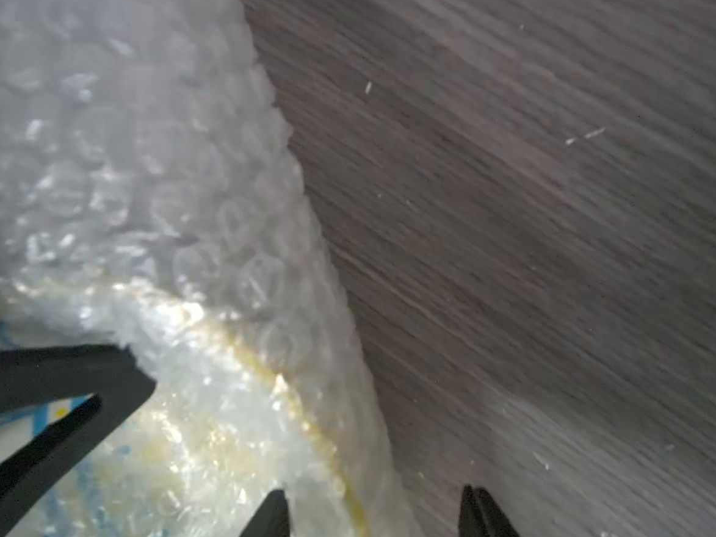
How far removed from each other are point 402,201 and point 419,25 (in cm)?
4.2

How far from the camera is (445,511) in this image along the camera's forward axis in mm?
128

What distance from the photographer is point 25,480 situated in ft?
0.30

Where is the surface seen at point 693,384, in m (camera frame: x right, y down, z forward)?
(0.085, 0.027, 0.096)

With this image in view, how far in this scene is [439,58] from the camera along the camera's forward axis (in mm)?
106

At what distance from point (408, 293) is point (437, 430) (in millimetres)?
41

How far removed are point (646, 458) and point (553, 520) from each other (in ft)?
0.10

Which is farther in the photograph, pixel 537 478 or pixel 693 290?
pixel 537 478

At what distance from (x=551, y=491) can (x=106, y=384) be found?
4.74 inches

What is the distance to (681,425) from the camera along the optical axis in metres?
0.10

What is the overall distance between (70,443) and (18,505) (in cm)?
1.3

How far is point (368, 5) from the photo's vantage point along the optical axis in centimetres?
11.0

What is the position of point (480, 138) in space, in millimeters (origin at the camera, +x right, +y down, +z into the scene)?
(32, -32, 106)

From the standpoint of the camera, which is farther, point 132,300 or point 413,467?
point 413,467

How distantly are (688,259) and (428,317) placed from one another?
0.217ft

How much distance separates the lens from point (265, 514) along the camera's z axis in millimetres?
85

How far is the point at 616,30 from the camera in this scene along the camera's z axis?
91 mm

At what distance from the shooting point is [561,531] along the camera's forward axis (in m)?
0.12

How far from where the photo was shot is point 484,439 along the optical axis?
0.391 feet

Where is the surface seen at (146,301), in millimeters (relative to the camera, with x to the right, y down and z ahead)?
(-42, 6, 87)
